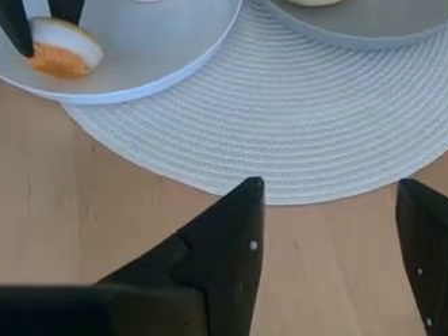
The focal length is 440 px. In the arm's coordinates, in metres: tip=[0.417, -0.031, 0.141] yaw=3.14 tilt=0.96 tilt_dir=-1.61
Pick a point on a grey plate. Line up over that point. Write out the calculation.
Grey plate: pixel (395, 11)
Spot straight below the gripper: (297, 328)
Gap right in the image ≈ 0.077 m
Gap up in the image ≈ 0.225 m
Image right, in the arm's axes = (cos(yaw), sin(yaw)) = (cos(3.14), sin(3.14)) = (-1.000, 0.002)
Image up, in the arm's axes = (-sin(yaw), cos(yaw)) = (-0.002, -1.000)
Move = gap right · image right + gap up · image up = 0.077 · (-1.000, 0.002) + 0.225 · (-0.002, -1.000) = (-0.077, -0.225) m
Goal = tip + move = (0.417, -0.031) + (-0.077, -0.225) = (0.340, -0.256) m
Length of the move = √((-0.077)² + (-0.225)²) = 0.238 m
Lined up before moving (within 0.02 m)? 0.238 ≥ 0.02, so no
